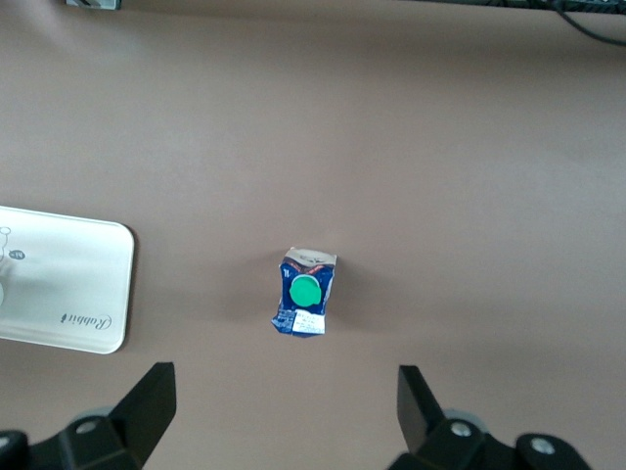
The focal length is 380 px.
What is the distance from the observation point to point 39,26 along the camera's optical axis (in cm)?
61.2

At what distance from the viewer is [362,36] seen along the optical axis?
58.7cm

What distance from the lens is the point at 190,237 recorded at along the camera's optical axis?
61.8 centimetres

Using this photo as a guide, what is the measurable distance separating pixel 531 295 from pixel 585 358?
0.134m

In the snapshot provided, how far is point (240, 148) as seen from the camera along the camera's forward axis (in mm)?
606

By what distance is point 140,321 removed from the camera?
63.0 centimetres

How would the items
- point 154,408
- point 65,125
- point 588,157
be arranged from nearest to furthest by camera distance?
1. point 154,408
2. point 588,157
3. point 65,125

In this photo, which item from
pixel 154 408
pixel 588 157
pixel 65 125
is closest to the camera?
pixel 154 408

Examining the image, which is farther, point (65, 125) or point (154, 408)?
point (65, 125)

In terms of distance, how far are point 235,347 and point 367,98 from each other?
0.454 metres

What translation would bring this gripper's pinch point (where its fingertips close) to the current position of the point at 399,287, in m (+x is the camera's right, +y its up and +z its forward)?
(0.145, -0.021, 0.441)

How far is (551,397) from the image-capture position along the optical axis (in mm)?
602

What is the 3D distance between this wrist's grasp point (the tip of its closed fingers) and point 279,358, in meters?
0.482

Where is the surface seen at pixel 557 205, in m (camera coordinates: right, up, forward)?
(0.377, 0.049, 0.586)

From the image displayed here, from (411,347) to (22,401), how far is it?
0.671m

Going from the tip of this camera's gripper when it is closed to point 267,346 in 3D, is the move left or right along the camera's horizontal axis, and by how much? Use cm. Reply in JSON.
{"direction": "left", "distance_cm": 6.8}

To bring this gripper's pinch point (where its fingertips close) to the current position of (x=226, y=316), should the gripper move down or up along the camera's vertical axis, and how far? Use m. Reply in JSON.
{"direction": "down", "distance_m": 0.072}

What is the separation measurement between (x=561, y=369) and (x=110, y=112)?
840 millimetres

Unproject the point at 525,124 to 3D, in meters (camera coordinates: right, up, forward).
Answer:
(0.326, 0.173, 0.582)

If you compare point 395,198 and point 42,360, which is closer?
point 395,198

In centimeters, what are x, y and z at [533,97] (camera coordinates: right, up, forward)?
(33.7, 21.5, 57.9)

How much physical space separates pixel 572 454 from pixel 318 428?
0.596m

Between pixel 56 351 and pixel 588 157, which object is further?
pixel 56 351

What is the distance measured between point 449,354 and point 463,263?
14.9cm

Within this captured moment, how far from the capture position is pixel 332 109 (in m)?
0.596

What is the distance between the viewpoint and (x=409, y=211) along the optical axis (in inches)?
23.54

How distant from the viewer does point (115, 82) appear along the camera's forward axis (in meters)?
0.611
